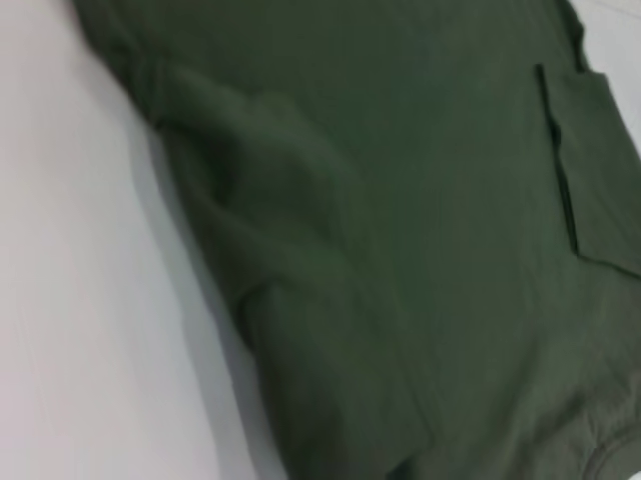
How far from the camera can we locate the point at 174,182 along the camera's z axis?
25.3 centimetres

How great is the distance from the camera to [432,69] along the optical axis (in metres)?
0.422

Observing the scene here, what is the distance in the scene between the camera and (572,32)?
595 millimetres

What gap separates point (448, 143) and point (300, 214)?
157mm

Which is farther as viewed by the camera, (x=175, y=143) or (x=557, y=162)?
(x=557, y=162)

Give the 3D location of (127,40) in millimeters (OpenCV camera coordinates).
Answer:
(-80, -88, 265)

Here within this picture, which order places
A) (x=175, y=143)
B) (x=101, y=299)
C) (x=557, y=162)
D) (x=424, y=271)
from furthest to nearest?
(x=557, y=162), (x=424, y=271), (x=175, y=143), (x=101, y=299)

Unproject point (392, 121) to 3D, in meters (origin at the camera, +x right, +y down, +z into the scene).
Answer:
(0.047, -0.073, 0.367)

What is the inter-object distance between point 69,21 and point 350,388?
0.193 meters

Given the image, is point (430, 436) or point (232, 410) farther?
point (430, 436)

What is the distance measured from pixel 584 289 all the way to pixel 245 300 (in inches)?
11.21

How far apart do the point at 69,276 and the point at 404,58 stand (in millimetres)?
275

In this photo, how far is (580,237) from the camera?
0.452 metres

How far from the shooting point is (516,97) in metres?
0.482

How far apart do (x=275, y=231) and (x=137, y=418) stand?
94mm

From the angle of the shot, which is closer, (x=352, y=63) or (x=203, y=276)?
(x=203, y=276)

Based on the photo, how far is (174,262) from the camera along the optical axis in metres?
0.239

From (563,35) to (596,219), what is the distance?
208 mm

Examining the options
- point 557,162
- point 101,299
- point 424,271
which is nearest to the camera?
point 101,299

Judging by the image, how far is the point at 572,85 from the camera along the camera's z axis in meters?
0.544

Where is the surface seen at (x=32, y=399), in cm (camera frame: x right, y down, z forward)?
(-8.6, 4.8, 18.9)

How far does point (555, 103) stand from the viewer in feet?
1.704

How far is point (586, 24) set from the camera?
2.175 ft
